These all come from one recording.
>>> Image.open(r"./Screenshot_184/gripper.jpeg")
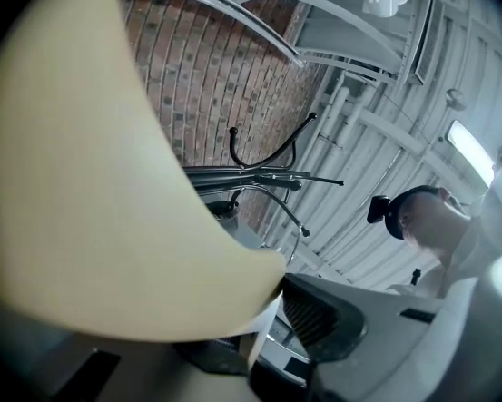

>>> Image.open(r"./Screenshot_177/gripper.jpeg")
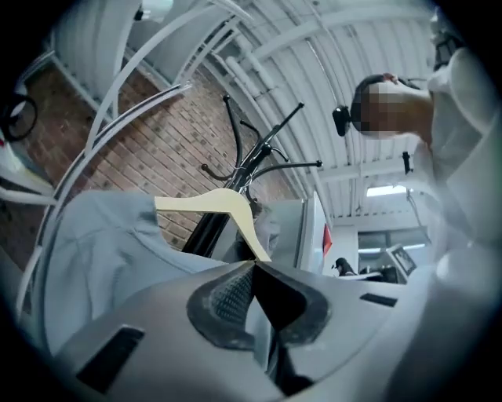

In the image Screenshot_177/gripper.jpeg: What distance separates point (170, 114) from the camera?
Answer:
1.9 feet
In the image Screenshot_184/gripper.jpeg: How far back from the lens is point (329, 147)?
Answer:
3.8 feet
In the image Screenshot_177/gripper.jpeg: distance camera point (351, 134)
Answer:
4.0 feet
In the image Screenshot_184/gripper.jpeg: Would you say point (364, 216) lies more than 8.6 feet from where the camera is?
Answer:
nope
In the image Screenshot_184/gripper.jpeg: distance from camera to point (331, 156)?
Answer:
3.7 feet
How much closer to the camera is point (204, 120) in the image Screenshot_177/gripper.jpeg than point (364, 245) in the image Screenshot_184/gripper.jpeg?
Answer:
2.0 feet
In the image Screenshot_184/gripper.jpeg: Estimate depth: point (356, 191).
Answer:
4.5 feet
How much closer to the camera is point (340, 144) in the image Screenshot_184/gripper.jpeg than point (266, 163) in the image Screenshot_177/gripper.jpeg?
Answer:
1.2 feet
